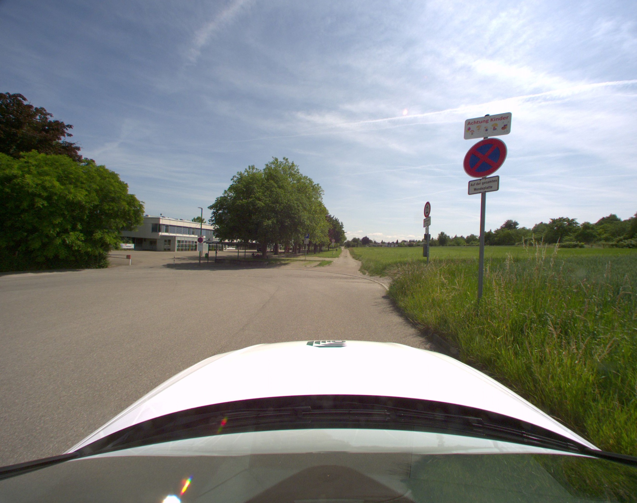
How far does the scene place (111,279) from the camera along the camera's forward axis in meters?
14.4

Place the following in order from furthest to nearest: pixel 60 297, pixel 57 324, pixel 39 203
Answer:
pixel 39 203 → pixel 60 297 → pixel 57 324

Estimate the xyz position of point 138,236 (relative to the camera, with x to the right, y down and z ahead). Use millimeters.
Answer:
(-45357, -3308, 58631)

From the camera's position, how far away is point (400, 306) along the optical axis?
5.94m

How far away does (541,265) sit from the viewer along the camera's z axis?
22.5 ft

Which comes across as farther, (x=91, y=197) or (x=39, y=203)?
(x=91, y=197)

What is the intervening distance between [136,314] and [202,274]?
39.5 feet

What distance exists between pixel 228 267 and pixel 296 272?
914cm

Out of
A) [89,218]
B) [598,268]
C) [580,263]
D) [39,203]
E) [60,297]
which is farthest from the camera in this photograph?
[89,218]

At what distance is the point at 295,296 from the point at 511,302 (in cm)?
618

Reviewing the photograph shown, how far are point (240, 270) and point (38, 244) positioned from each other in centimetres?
1418

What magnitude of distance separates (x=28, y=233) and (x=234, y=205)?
14.6 metres

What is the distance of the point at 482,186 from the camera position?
391 centimetres

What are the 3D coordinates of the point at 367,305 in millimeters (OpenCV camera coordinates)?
(1256, 1532, 6713)

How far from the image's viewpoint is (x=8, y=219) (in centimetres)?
1686

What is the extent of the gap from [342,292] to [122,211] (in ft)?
77.9

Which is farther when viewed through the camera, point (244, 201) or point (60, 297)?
point (244, 201)

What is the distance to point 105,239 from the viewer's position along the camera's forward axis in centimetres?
2069

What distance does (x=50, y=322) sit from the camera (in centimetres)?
539

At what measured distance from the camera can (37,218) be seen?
636 inches

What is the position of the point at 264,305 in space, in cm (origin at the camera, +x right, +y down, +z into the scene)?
(-169, 158, 690)

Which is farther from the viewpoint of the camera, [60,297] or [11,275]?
[11,275]

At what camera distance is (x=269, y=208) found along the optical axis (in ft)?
80.5
